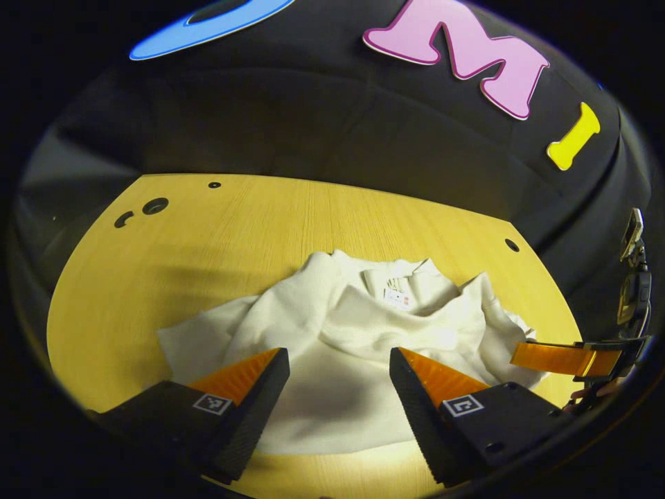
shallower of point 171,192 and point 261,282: Point 261,282
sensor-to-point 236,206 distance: 356 millimetres
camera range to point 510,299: 314 millimetres
